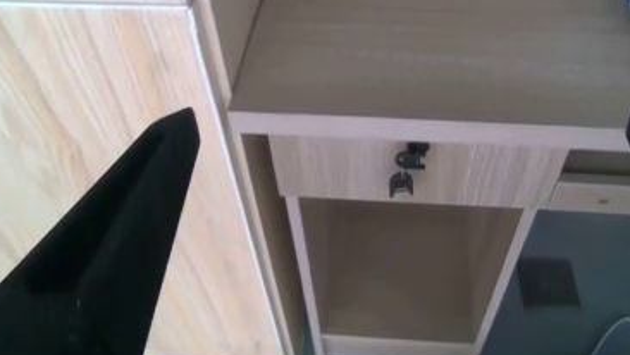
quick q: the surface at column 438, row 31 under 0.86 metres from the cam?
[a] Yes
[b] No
a
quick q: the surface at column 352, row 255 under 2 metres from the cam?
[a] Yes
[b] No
a
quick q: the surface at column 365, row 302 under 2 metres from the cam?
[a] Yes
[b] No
a
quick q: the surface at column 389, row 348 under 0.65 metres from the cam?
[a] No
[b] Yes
a
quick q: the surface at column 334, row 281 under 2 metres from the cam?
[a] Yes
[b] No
a
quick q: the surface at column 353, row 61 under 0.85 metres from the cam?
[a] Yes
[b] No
a
